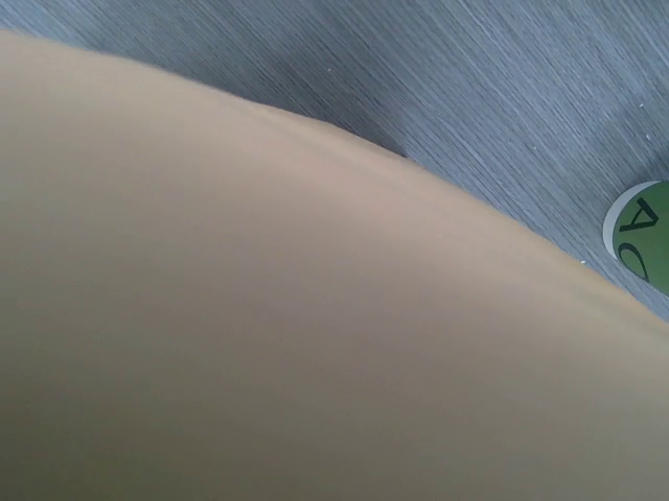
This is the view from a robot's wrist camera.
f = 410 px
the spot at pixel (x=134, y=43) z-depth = 24 centimeters
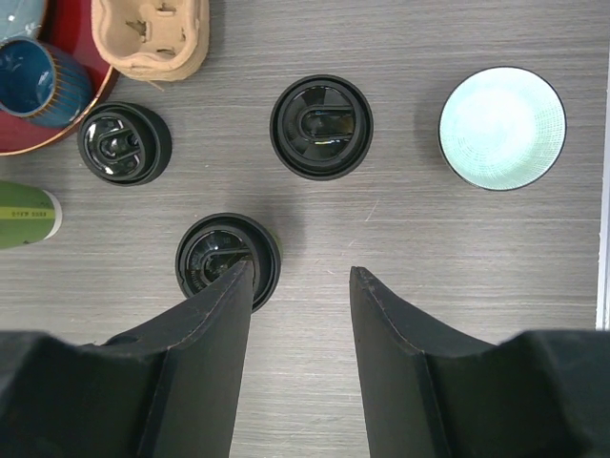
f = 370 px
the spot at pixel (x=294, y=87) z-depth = 32 centimeters
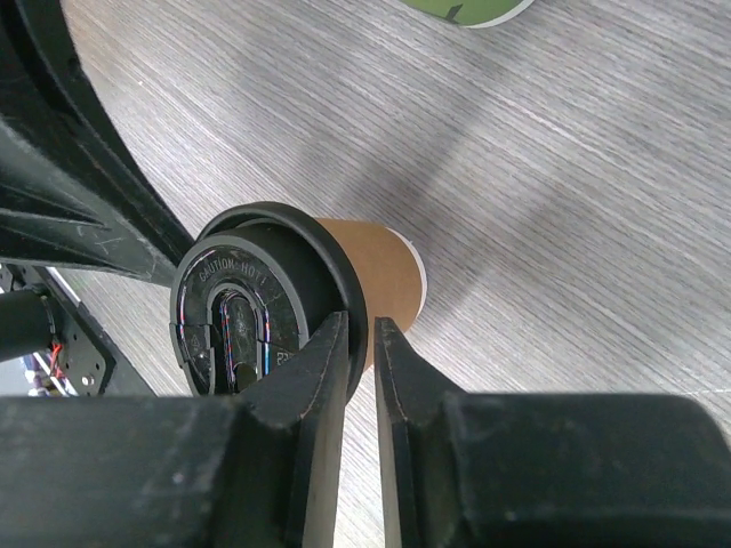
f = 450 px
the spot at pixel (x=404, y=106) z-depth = 22 centimeters
